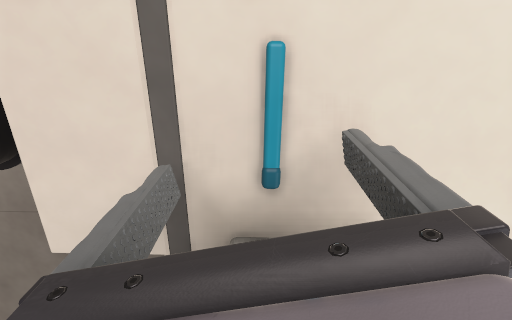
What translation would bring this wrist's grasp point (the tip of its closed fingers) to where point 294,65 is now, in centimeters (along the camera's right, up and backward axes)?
(2.6, 6.8, -1.1)

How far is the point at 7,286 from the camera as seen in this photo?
1.25m

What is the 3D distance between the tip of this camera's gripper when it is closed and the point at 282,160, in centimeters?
4.2

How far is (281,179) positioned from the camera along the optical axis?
0.23m

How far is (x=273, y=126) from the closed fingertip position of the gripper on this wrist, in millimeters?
35

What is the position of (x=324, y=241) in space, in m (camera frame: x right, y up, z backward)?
(0.017, -0.020, -0.069)

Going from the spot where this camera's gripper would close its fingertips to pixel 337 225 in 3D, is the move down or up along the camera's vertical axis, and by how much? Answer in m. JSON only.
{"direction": "down", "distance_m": 0.053}

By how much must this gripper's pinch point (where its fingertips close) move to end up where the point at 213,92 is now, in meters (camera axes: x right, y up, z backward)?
(-0.032, 0.052, -0.019)

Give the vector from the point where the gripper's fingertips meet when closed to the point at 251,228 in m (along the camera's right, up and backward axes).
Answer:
(-0.005, -0.056, -0.062)

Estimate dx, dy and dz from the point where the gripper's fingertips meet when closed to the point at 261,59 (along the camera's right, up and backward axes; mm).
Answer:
(3, 72, -10)

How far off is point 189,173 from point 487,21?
23.1 cm

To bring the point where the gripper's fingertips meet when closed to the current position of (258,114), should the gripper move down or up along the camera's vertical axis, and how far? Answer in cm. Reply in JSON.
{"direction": "up", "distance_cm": 3.7}

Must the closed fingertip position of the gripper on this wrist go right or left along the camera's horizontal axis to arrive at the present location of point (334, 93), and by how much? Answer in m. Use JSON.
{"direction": "right", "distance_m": 0.055}

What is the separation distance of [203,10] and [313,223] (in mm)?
183

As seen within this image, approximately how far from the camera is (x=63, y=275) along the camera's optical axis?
3.10 inches

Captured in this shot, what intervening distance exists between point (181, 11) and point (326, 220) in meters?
0.19

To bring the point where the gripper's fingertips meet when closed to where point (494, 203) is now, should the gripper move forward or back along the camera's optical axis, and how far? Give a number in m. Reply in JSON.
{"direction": "forward", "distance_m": 0.047}

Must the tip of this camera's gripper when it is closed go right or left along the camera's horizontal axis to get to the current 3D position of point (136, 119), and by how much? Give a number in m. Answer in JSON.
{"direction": "left", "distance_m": 0.091}

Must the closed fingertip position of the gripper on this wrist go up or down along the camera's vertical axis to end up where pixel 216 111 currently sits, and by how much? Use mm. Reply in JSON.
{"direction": "up", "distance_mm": 39}

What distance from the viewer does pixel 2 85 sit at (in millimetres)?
207
